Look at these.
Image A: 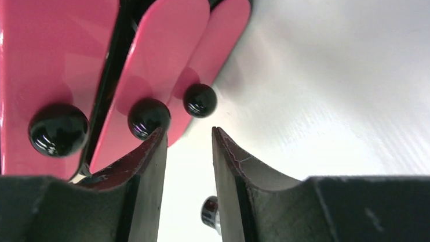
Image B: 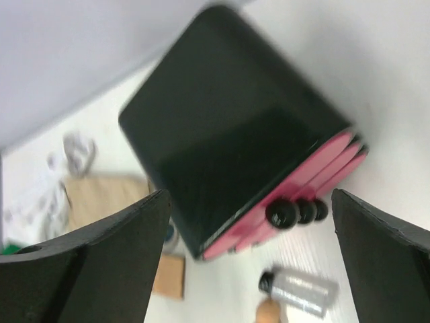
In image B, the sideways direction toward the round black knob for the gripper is right.
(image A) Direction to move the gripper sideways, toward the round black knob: left.
